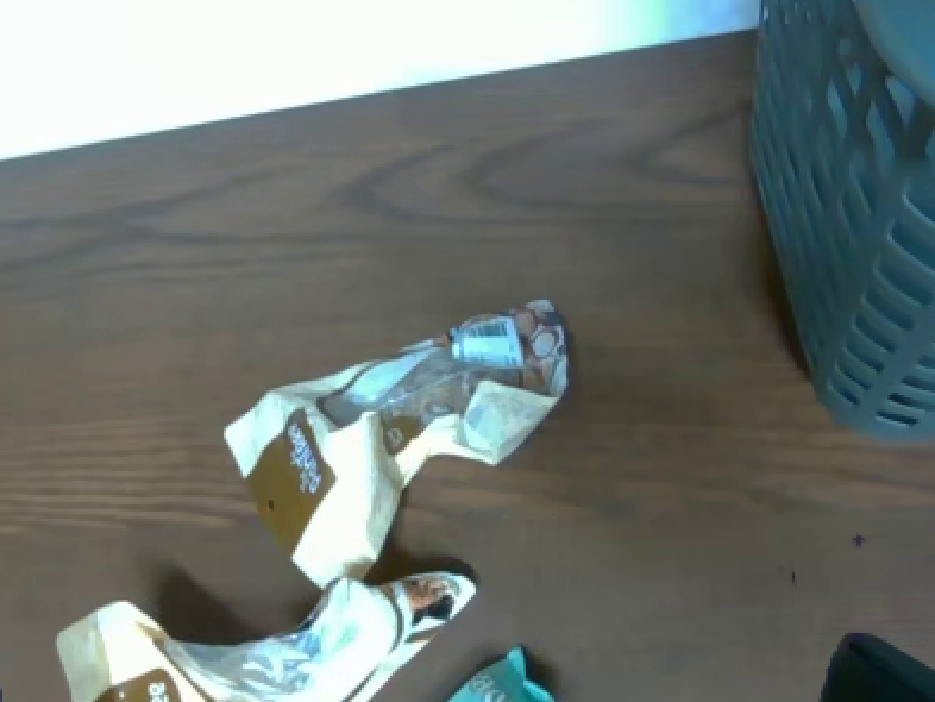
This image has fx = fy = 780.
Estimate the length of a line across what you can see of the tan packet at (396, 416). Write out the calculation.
Physical size ≈ 21.7 cm
Endpoints: (267, 524), (536, 301)
Size in pixels = √((536 - 267)² + (524 - 301)²) = 349 px
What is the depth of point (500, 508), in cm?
45.1
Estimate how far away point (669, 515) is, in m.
0.424
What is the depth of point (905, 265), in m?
0.269
